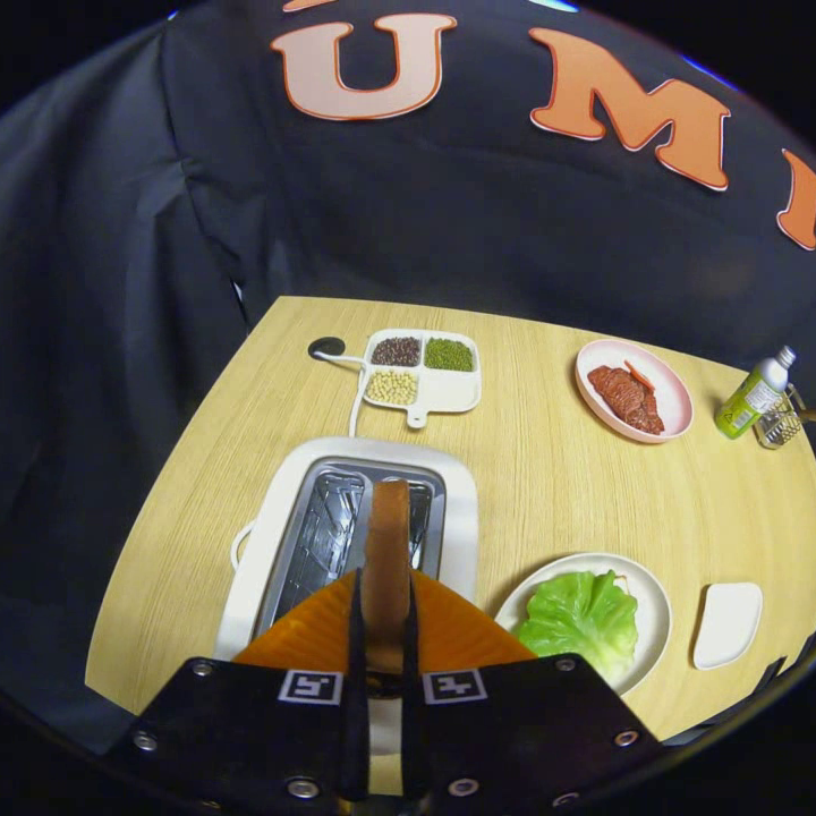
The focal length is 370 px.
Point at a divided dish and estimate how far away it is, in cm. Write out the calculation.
Position in the image: (449, 391)
Opposite edges: (365, 376), (480, 382)
Size in pixels = √((480 - 365)² + (382 - 376)²) = 115 px
Actual size ≈ 14.7 cm
Distance from the camera = focal length × actual size / size in pixels = 370 × 14.7 / 115 = 47.3 cm
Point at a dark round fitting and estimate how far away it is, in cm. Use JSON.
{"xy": [326, 347], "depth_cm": 52.5}
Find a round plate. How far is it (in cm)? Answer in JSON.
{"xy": [647, 606], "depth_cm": 25.2}
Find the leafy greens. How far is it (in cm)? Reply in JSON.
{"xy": [581, 618], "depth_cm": 23.7}
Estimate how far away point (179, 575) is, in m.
0.306
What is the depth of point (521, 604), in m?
0.276
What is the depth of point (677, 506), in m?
0.343
